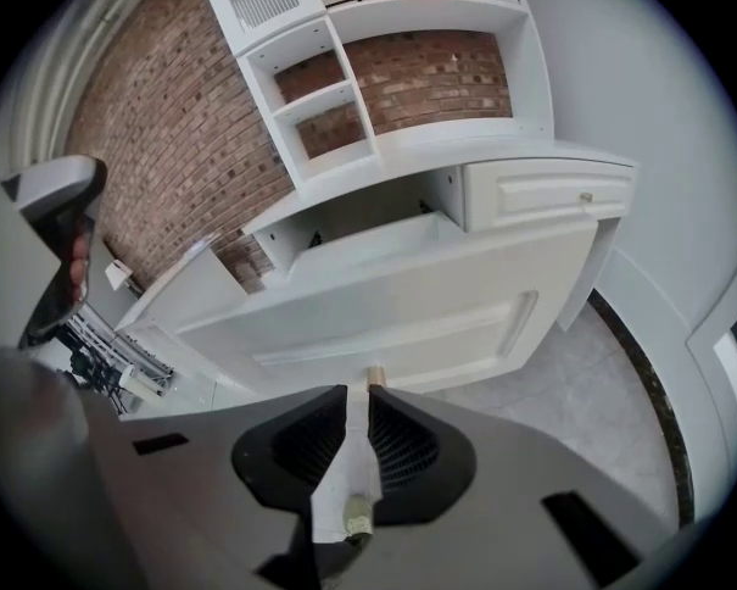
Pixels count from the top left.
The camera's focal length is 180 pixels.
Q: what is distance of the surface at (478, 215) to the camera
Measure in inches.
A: around 11.5 inches
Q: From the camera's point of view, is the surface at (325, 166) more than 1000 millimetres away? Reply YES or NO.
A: NO
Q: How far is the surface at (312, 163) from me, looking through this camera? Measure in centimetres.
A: around 66.6 centimetres
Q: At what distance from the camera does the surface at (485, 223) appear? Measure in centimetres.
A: around 30.2 centimetres
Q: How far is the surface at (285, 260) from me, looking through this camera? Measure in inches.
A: around 15.1 inches
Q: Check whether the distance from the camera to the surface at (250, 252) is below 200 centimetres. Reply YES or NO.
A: YES
